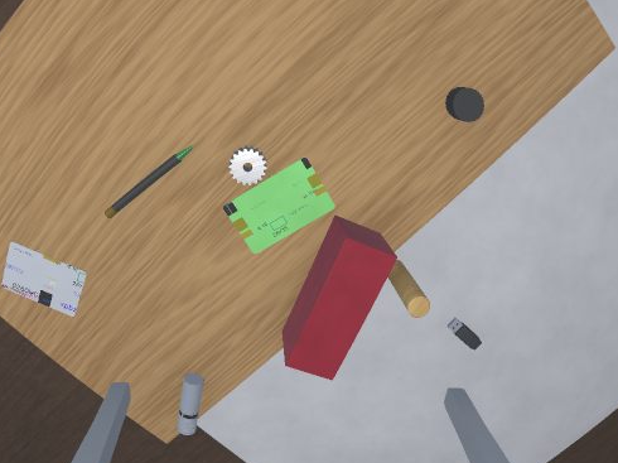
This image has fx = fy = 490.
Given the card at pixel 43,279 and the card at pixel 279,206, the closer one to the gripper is the card at pixel 279,206.
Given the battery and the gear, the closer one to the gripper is the gear.
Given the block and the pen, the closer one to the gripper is the block.
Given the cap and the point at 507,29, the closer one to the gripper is the cap.
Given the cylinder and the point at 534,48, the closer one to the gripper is the cylinder.
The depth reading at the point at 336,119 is three hundred ninety-five millimetres.
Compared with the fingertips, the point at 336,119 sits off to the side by fifty-six millimetres to the right.
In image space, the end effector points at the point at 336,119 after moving up.
